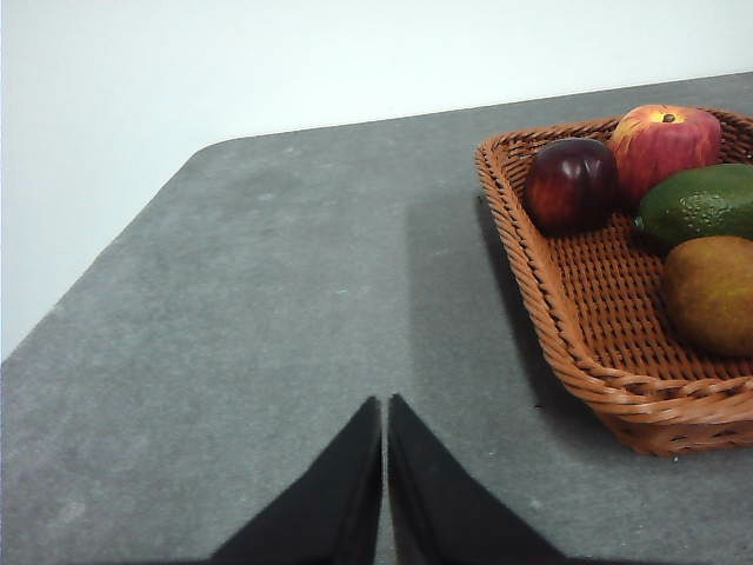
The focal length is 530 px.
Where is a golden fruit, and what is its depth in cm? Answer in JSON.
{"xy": [711, 294], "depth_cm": 24.7}
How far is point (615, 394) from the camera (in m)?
0.19
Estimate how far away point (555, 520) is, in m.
0.22
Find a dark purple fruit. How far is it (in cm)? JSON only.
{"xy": [570, 181], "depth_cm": 34.4}
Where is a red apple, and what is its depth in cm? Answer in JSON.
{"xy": [664, 141], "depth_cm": 34.2}
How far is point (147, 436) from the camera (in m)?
0.28
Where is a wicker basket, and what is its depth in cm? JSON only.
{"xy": [565, 341], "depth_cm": 21.5}
